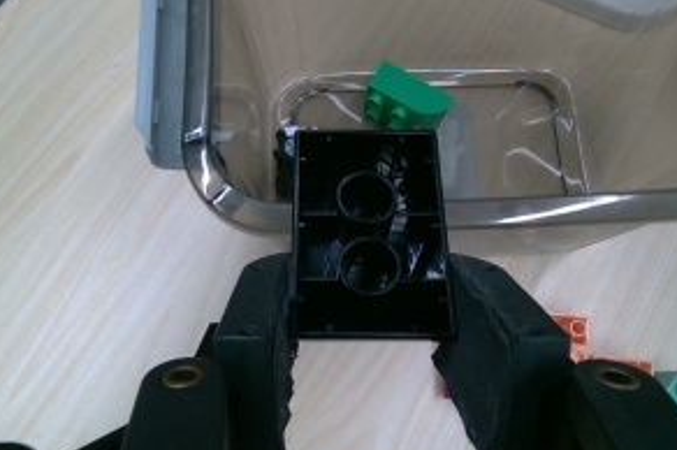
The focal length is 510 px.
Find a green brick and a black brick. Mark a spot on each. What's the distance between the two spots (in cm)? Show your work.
Green brick: pixel (404, 93), depth ~ 28.9 cm
Black brick: pixel (369, 230), depth ~ 10.2 cm
Difference in the image plane ~ 10.1 cm
Depth difference = 28.9 - 10.2 = 18.7 cm
Straight-line distance = sqrt(difference in the image plane**2 + depth difference**2) = sqrt(10.1**2 + 18.7**2) = 21.3 cm
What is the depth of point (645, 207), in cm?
17.4
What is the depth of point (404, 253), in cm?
10.9
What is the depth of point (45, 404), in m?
0.29
